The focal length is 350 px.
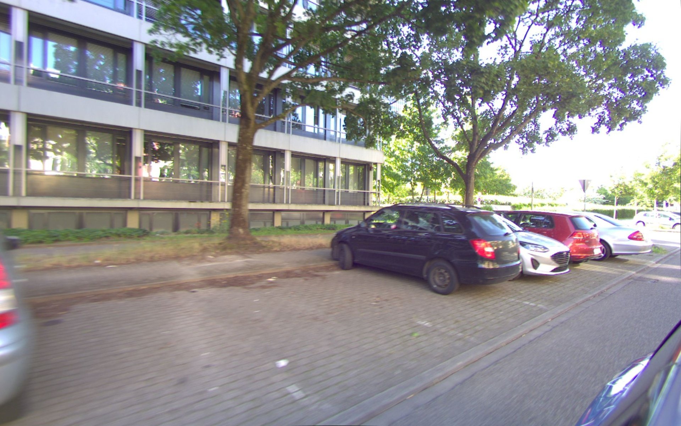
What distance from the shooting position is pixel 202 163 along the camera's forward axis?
61.2 feet

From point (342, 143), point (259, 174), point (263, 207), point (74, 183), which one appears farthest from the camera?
point (342, 143)

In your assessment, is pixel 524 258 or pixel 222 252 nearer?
pixel 524 258

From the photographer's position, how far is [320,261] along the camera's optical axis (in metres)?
8.01

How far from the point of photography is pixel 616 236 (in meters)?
10.4

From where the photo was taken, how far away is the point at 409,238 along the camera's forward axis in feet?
21.4

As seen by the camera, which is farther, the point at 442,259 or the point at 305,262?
the point at 305,262

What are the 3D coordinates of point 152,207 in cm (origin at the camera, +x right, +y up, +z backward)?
(-846, 5, -1621)

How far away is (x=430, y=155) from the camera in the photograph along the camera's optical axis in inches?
1098

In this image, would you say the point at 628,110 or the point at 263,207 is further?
the point at 263,207

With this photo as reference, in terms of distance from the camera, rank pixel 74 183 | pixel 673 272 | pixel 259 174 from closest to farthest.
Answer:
pixel 673 272
pixel 74 183
pixel 259 174

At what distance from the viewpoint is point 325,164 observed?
22.9 meters

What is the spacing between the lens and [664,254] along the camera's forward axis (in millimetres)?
12339

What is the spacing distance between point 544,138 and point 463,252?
52.5ft

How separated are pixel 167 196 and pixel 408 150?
17.6 meters

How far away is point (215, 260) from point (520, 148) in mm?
17607

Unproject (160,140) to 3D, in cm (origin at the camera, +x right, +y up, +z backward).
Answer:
(-826, 310, -1660)

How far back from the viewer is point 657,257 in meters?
11.5

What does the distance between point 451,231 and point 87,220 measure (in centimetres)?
1516

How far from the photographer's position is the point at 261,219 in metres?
20.0

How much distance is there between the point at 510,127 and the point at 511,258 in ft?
50.0

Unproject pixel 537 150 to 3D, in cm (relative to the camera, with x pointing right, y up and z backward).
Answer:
(1069, 299, -1869)

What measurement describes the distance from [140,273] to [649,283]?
33.6 ft
